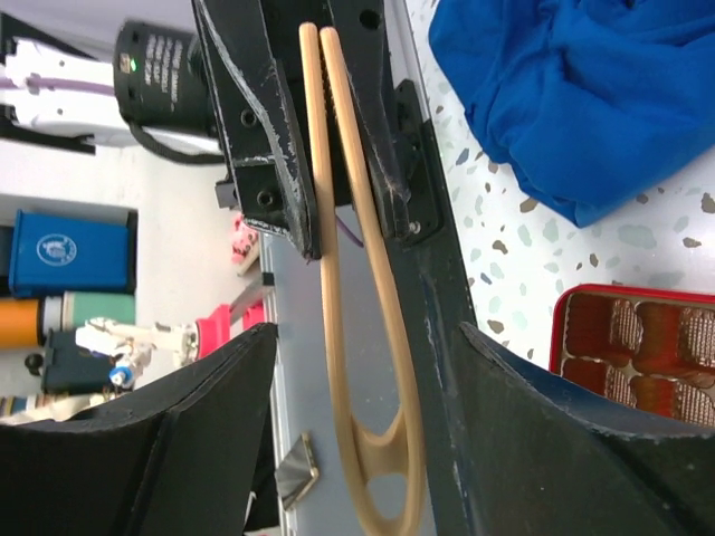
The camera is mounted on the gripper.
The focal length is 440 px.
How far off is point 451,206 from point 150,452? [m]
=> 0.43 meters.
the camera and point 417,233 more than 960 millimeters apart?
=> No.
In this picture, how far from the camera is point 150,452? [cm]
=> 6 centimeters.
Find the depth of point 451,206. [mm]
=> 467 millimeters.
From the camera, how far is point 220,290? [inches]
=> 98 inches.
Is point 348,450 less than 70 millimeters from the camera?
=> No.
